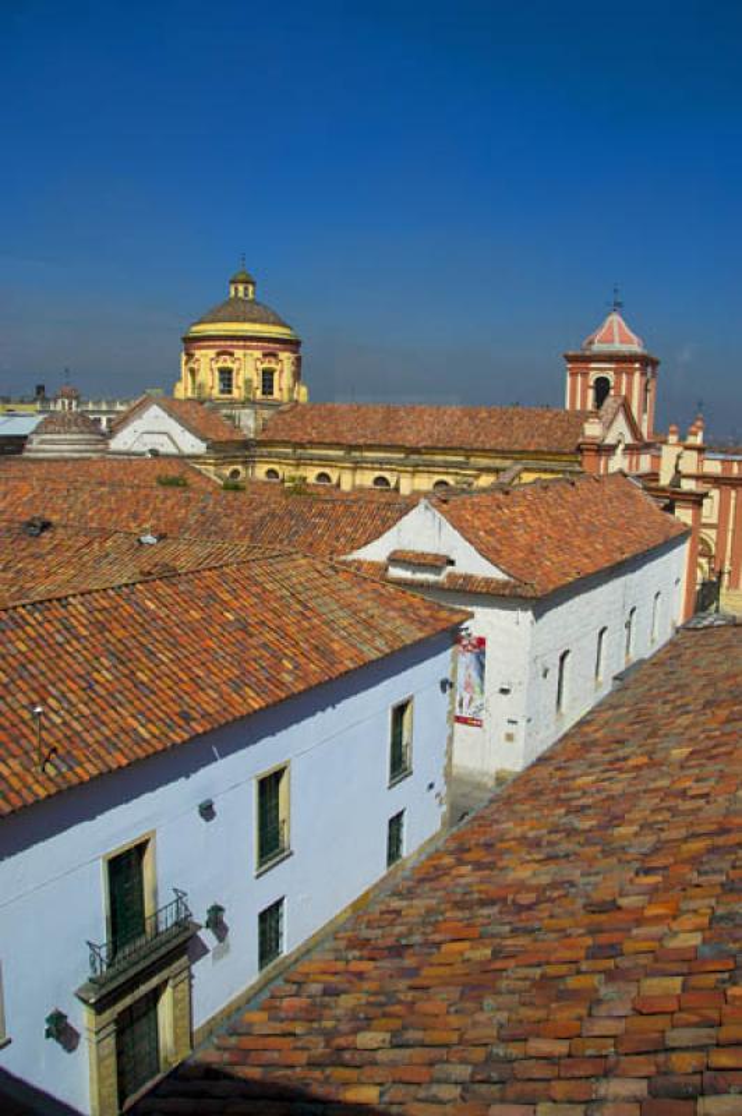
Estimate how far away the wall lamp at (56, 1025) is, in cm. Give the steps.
Edge pixels: (58, 1008), (50, 1040)
Physical size ~ 33.6 cm
Apparent size = sqrt((58 - 50)**2 + (1040 - 1008)**2) = 33 px
Focal length ~ 950 px
Distance from the camera = focal length * physical size / apparent size = 950 * 33.6 / 33 = 967.3 cm
